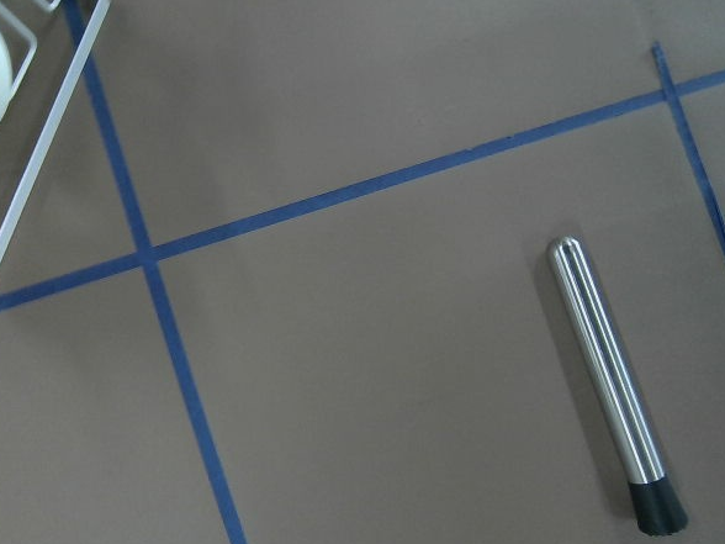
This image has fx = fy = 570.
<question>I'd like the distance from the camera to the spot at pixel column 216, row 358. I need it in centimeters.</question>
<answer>37.7cm</answer>
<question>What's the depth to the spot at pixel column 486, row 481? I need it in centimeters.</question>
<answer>39.5cm</answer>
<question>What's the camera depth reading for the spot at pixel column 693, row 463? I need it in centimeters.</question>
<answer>41.7cm</answer>
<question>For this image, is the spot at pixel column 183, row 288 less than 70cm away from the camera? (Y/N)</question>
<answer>Y</answer>
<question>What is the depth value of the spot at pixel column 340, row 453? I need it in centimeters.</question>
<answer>38.4cm</answer>
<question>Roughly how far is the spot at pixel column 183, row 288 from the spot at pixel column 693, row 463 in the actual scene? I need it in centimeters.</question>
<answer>38.2cm</answer>
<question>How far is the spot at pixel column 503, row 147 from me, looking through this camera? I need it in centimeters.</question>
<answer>41.5cm</answer>
